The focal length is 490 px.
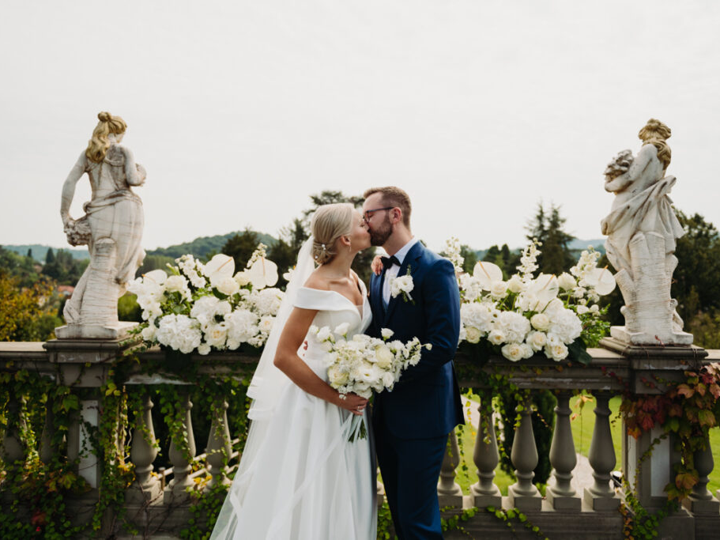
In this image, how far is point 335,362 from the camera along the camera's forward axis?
2665 mm

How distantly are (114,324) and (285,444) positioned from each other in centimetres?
182

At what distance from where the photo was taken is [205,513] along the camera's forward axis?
150 inches

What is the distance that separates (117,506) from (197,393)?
1093mm

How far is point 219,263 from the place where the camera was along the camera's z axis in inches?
156

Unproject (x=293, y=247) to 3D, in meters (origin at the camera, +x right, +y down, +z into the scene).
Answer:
(-3.76, -1.25, 27.84)

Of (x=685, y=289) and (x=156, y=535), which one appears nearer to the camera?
(x=156, y=535)

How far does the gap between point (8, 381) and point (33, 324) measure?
50.7ft

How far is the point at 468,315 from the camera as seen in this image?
139 inches

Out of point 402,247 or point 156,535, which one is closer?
point 402,247

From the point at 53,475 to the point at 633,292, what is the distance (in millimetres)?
4552

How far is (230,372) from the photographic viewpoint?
3.74 metres

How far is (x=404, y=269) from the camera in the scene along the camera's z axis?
2.97 m

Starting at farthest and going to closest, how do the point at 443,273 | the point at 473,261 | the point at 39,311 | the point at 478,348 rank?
the point at 473,261 > the point at 39,311 > the point at 478,348 > the point at 443,273

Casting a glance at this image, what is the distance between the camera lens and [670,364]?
3.63 m

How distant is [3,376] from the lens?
3.76 metres

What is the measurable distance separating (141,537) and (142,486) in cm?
36

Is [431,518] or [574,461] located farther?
[574,461]

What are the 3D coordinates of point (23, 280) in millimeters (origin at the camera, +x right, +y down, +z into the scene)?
(-20986, 645, 30570)

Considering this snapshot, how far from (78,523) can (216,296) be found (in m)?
2.03

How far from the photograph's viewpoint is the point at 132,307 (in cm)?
1411

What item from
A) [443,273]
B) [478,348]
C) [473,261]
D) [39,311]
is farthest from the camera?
[473,261]

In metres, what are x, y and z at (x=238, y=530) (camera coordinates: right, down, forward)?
(-0.72, 1.53, 2.89)
